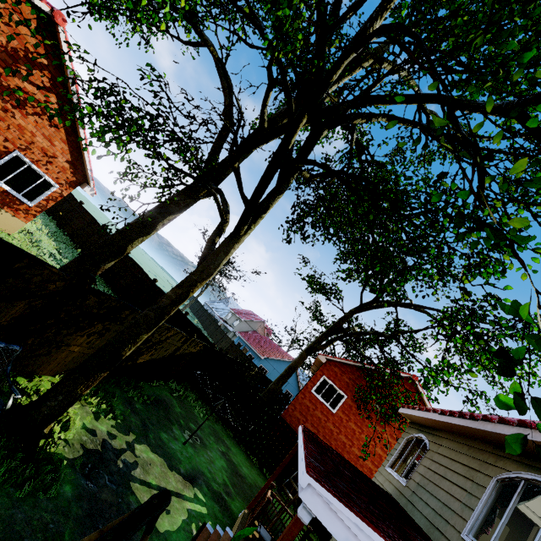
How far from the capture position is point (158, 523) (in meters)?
5.59

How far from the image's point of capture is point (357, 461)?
1691 centimetres

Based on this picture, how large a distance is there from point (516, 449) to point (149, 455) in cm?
846

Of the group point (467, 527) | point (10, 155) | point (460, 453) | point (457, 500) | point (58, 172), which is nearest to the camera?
point (467, 527)

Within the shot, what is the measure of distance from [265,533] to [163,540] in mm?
2652

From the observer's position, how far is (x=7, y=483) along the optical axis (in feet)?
12.9

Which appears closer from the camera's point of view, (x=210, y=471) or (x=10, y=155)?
(x=210, y=471)

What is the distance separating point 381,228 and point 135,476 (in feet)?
25.3

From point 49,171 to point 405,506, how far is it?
17.1 m

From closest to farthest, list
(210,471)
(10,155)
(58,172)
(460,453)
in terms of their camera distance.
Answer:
(460,453) < (210,471) < (10,155) < (58,172)

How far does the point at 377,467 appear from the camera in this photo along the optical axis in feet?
54.8

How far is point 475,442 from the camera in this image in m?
6.74

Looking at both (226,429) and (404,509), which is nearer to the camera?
(404,509)

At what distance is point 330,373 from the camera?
19109 millimetres

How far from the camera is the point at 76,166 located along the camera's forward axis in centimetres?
1197

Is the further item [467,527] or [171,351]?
[171,351]

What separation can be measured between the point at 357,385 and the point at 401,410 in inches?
321

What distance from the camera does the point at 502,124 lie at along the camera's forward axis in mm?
11258

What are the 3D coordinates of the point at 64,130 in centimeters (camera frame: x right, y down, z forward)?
(-826, -561, 1085)

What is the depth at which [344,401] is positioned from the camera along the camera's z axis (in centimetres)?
1831

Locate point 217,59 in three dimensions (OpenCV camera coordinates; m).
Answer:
(-1.89, -7.55, 9.69)

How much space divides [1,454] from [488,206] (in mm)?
6777

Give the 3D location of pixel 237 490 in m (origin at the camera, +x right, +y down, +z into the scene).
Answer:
(-1.14, 7.73, 9.50)
